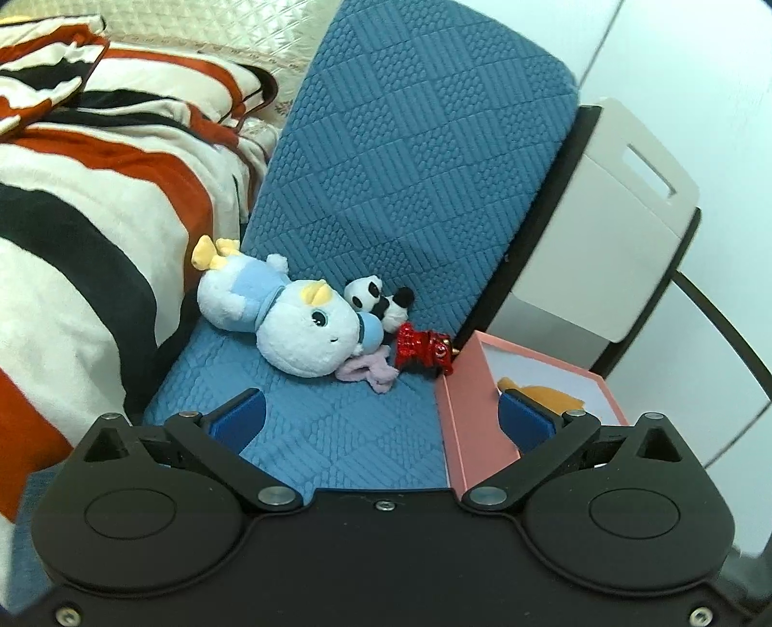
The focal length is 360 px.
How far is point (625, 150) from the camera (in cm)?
42.2
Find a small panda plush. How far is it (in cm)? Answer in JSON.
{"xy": [363, 294], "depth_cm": 53.3}
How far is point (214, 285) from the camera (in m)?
0.436
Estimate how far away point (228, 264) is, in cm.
45.0
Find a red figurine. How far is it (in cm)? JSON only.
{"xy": [430, 349], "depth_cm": 54.1}
